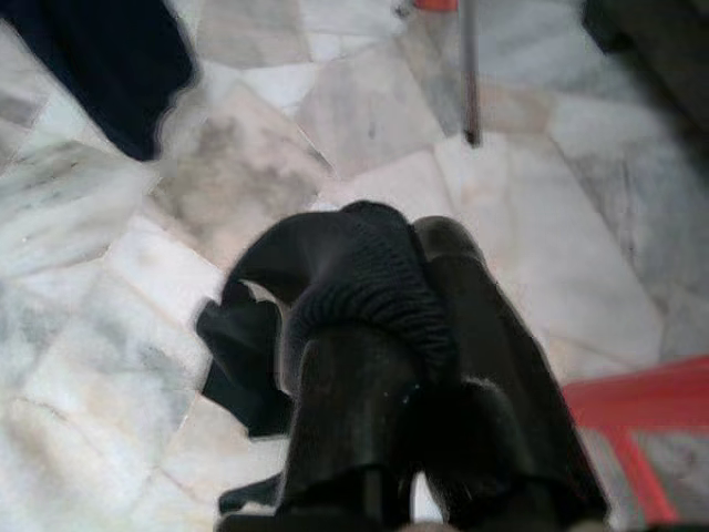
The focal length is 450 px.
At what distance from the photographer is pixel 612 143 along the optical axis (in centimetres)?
87.6

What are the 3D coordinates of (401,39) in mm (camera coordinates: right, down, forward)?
(102, -504, 1016)

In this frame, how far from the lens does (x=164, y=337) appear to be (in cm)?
75.6

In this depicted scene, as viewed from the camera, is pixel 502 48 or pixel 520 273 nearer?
pixel 520 273

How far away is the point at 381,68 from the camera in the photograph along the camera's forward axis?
0.981 m

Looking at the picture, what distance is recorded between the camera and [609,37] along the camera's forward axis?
92.3 cm

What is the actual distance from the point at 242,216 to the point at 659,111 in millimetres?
851

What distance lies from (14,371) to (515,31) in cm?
118.8

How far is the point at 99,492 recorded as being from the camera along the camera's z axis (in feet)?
2.194

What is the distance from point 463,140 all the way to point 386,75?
0.765 ft

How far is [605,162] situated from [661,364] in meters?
0.379

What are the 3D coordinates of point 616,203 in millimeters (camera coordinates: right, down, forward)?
(480, -109, 831)

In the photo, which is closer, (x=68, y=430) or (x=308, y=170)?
(x=68, y=430)

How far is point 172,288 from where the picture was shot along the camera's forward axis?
0.793 meters

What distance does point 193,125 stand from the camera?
94.1 cm

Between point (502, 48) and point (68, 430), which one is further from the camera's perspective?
point (502, 48)

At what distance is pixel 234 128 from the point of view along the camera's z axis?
93.3 cm
